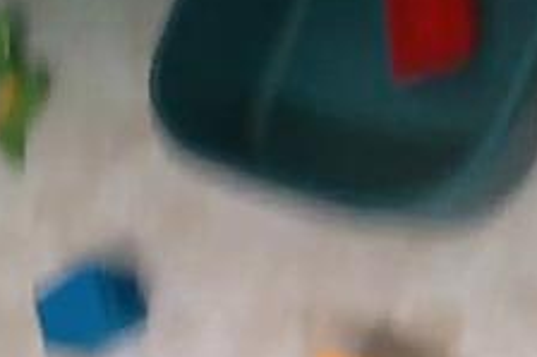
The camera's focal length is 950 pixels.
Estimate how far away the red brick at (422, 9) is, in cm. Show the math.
Physical size ≈ 3.7 cm
Edges: (388, 11), (479, 7)
Apparent size = √((479 - 388)² + (11 - 7)²) = 91 px
Depth = focal length × physical size / apparent size = 950 × 3.7 / 91 = 38.6 cm
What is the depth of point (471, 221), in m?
0.373
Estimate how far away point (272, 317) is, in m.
0.422
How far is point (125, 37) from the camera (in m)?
0.504
